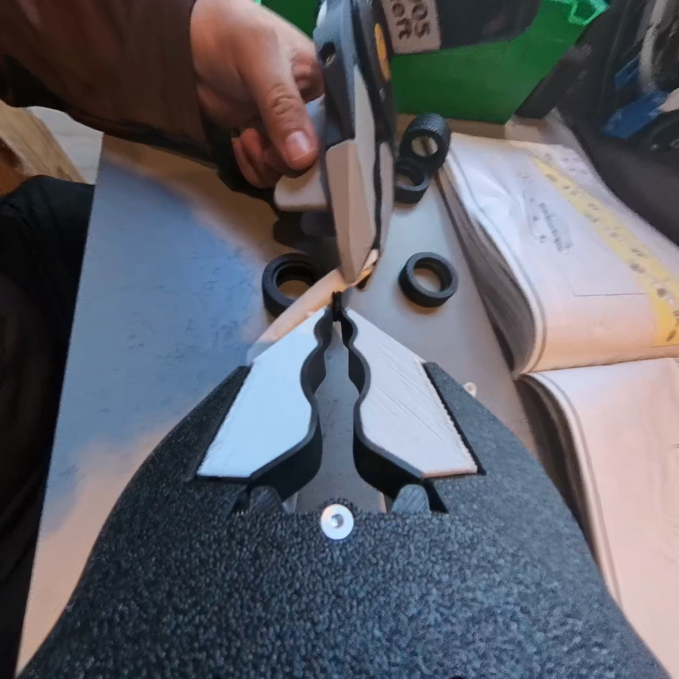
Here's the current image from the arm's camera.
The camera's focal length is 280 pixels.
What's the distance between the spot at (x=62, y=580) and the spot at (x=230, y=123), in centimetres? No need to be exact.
Approximately 27 cm.
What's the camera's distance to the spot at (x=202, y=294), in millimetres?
About 186 mm from the camera.
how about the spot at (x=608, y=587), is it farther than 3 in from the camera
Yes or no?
yes
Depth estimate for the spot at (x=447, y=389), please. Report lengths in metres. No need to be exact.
Roughly 0.09 m.
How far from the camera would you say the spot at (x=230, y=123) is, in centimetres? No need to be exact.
The spot at (x=230, y=123) sits about 19 cm away.
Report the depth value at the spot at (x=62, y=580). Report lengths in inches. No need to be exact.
Looks like 5 in.
